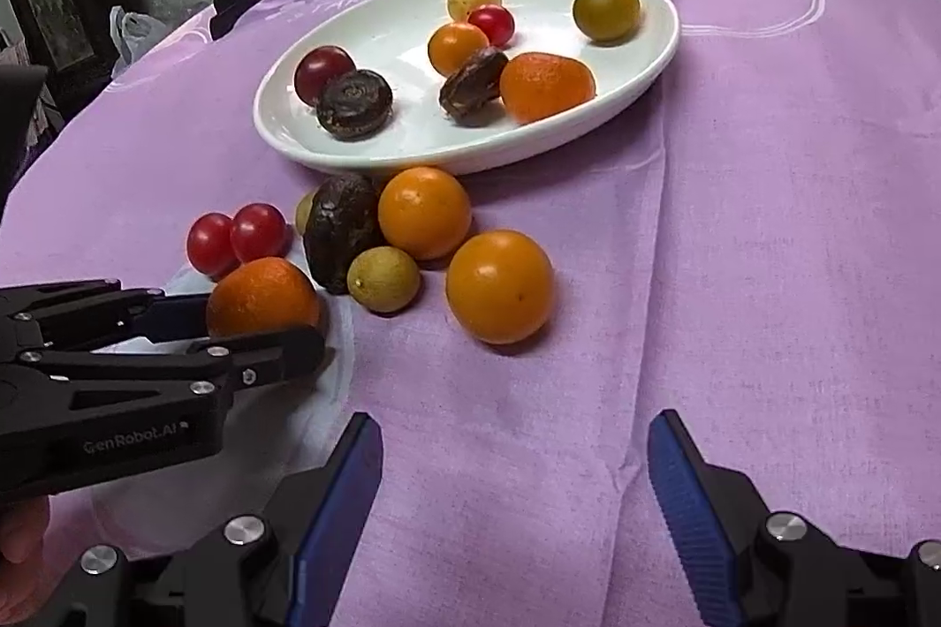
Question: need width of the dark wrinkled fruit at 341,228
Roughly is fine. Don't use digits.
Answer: three centimetres

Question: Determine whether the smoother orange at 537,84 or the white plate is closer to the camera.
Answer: the smoother orange

